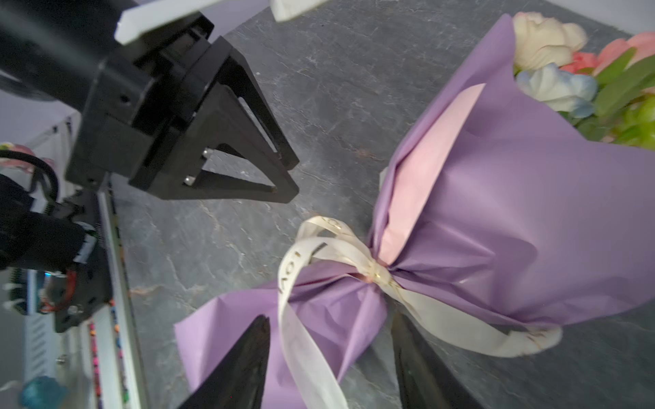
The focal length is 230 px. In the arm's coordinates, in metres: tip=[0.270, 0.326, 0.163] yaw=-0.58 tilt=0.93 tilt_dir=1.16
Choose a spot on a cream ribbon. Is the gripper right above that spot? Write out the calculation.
Cream ribbon: at (455, 327)
Where the gripper would land: (354, 321)
Error right in the image ≈ 0.069 m
Error up in the image ≈ -0.004 m
Image right, in the arm's axes = (cos(yaw), sin(yaw)) = (cos(-0.58), sin(-0.58)) = (0.836, -0.548)
Image up, in the arm's axes = (-sin(yaw), cos(yaw)) = (0.548, 0.836)
Move = error right * image right + error up * image up = 0.069 * (0.836, -0.548) + (-0.004) * (0.548, 0.836) = (0.055, -0.041) m
New position = tip + move = (0.270, 0.326) + (0.055, -0.041) = (0.325, 0.285) m
Distance to move = sqrt(0.055^2 + (-0.041)^2) = 0.069 m
Lined up (within 0.02 m)? 0.069 >= 0.02, so no
